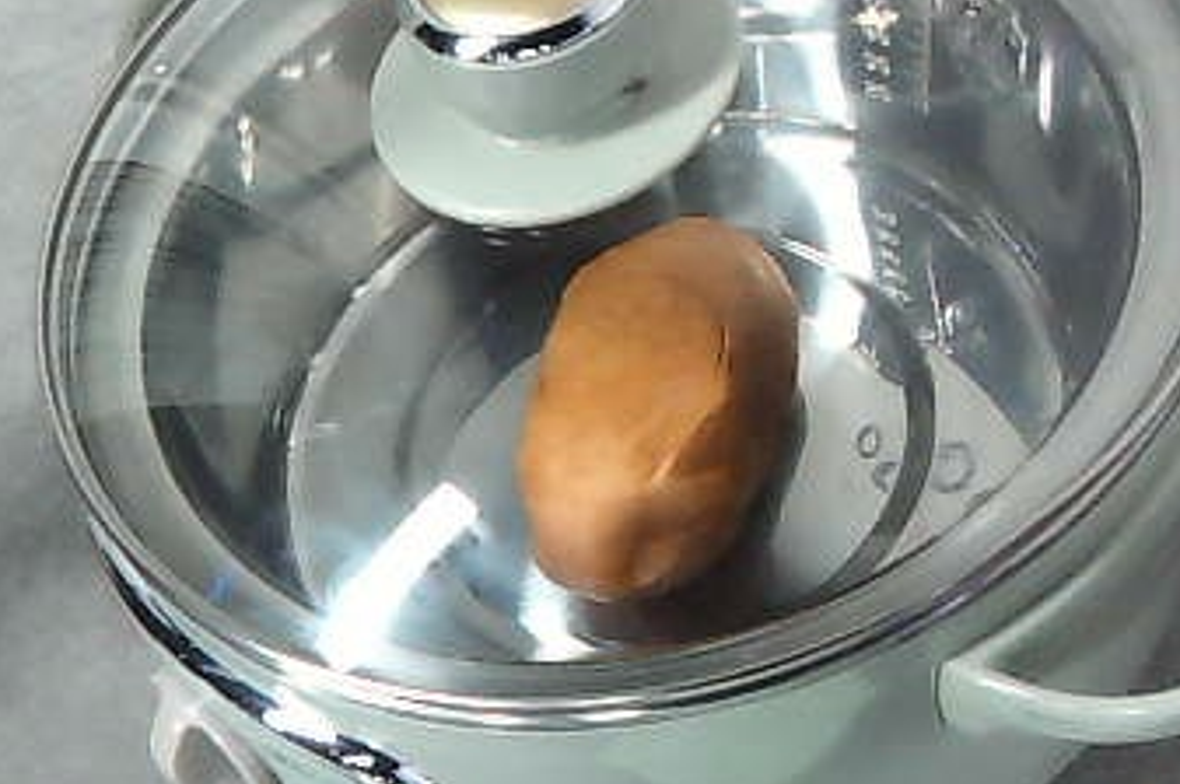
1. Checking: how far is the potato from my camera right now? Give it in cm. Leave out the unit.
33.8
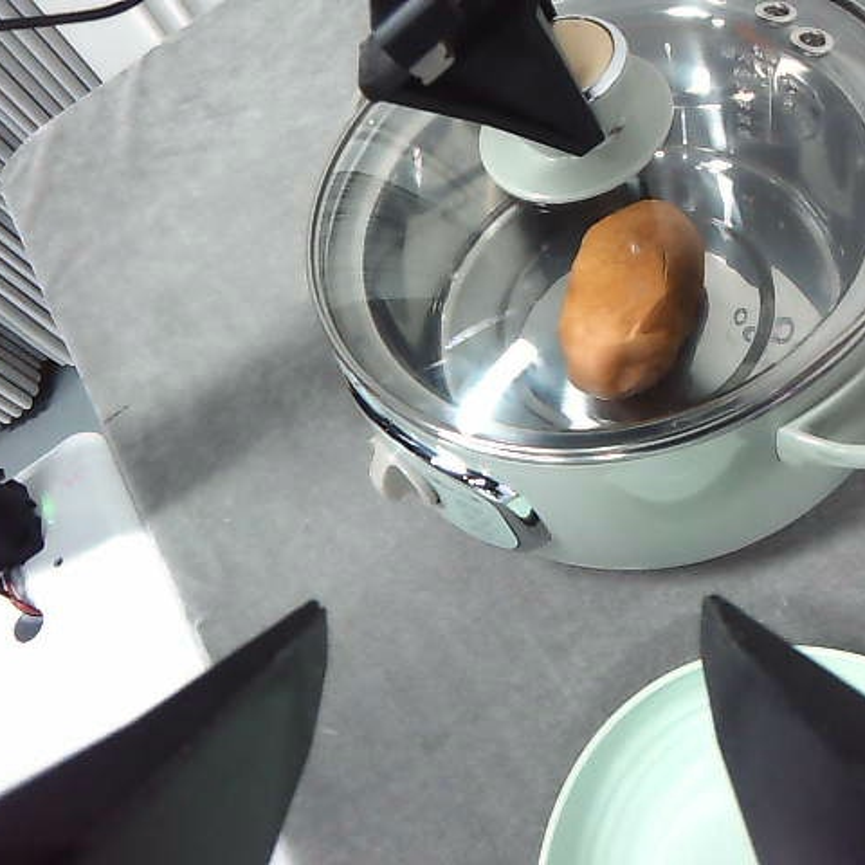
2. Checking: how far is the potato from my camera right now? Give it in cm. Leave out the unit.
33.2
